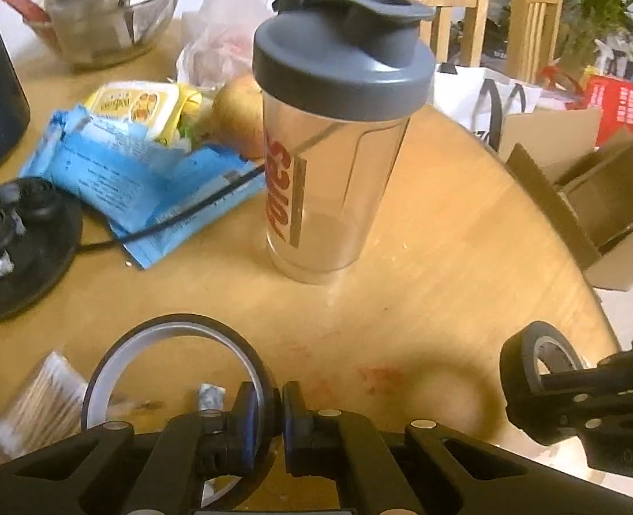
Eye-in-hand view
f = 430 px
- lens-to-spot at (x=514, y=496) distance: 6.1 centimetres
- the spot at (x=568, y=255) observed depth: 37.1 centimetres
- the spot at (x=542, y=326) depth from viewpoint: 23.0 centimetres
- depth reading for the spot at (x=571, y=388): 17.5 centimetres
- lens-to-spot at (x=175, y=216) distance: 30.8 centimetres
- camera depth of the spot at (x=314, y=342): 28.7 centimetres
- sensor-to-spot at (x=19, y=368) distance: 24.3 centimetres
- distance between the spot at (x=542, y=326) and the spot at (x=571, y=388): 6.0 centimetres
